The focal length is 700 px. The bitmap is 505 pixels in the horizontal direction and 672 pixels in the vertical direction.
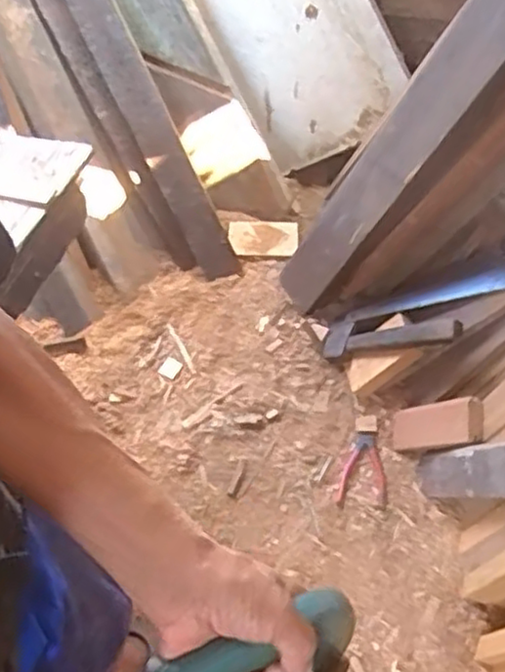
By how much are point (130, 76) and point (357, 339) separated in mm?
694

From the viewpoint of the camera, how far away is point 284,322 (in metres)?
1.486

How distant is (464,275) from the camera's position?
4.233 ft

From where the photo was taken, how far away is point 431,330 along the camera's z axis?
1236 mm

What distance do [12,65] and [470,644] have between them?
1.302 m

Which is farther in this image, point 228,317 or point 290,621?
point 228,317

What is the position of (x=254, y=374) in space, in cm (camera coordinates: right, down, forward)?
(0.5, 7.7, 144.8)

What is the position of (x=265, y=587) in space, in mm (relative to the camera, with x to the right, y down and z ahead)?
(9, 165, 472)

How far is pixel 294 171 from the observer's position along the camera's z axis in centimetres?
168.9

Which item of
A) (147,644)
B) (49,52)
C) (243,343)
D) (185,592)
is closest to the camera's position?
(185,592)

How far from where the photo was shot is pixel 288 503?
1.328m

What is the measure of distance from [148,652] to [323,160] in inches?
43.15

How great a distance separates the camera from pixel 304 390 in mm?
1425

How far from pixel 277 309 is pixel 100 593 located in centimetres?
82.9

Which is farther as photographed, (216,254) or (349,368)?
(216,254)

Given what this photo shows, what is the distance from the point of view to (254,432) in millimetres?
1394

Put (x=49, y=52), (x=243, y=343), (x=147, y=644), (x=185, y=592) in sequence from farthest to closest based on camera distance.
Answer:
1. (x=243, y=343)
2. (x=49, y=52)
3. (x=147, y=644)
4. (x=185, y=592)

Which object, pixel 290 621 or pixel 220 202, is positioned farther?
pixel 220 202

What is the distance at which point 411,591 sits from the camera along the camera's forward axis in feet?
3.990

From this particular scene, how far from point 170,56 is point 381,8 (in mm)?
460

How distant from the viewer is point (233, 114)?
1466mm

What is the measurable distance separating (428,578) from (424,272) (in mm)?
566

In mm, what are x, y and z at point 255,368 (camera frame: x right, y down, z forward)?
(7, 66, 1456)
